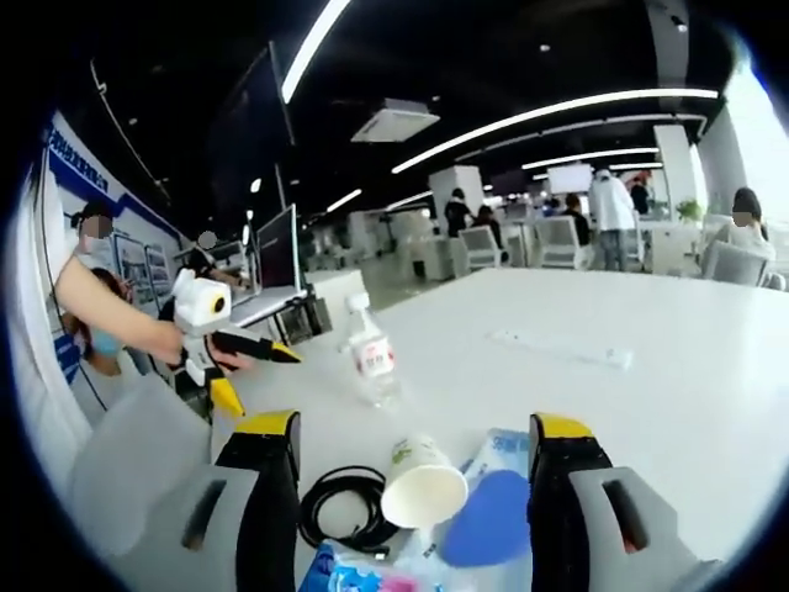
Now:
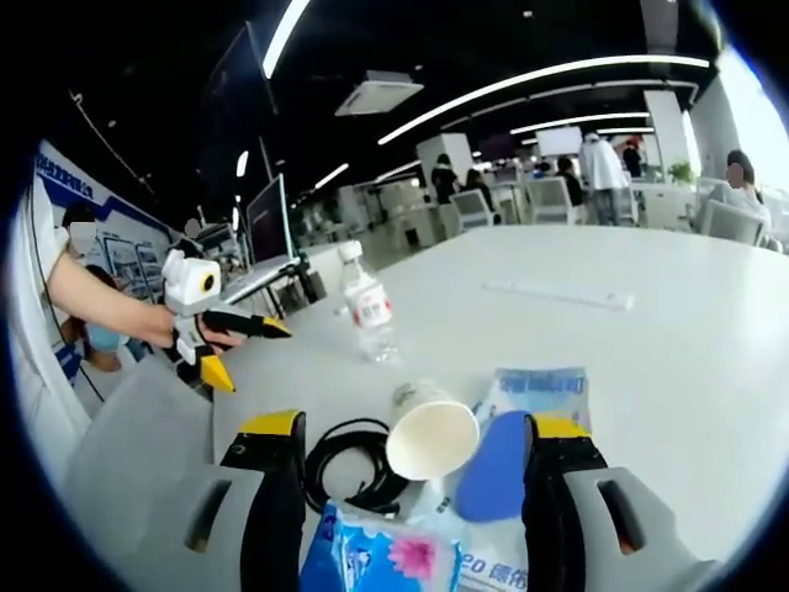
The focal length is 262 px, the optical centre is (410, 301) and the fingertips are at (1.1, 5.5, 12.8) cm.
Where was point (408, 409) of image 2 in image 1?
[404, 469]
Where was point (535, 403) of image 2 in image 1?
[524, 464]
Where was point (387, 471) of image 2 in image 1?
[380, 517]
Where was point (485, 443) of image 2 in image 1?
[474, 497]
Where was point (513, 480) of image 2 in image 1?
[496, 530]
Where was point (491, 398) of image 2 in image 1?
[482, 457]
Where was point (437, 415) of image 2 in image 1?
[429, 477]
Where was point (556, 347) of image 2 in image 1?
[551, 406]
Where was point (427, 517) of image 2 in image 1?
[413, 560]
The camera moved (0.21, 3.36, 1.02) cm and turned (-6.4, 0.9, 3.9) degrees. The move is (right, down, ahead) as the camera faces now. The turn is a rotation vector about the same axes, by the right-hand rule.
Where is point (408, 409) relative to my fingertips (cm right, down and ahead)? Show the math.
In image 1: (404, 469)
Lens distortion: too large to triangulate
Depth ~ 17.6 cm
Right of the camera ~ -0.2 cm
Down from the camera ~ 7.8 cm
Offset = (right, down, depth) - fingertips = (-0.2, 7.8, 17.6) - (1.1, 5.5, 12.8) = (-1.3, 2.3, 4.8) cm
Would closing now pinch that exact spot? no
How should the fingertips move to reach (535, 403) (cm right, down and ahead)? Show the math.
In image 1: (524, 464)
Lens distortion: too large to triangulate
Depth ~ 21.9 cm
Right of the camera ~ 12.1 cm
Down from the camera ~ 10.0 cm
Offset = (right, down, depth) - fingertips = (12.1, 10.0, 21.9) - (1.1, 5.5, 12.8) = (11.0, 4.5, 9.1) cm
Would closing now pinch that exact spot? no
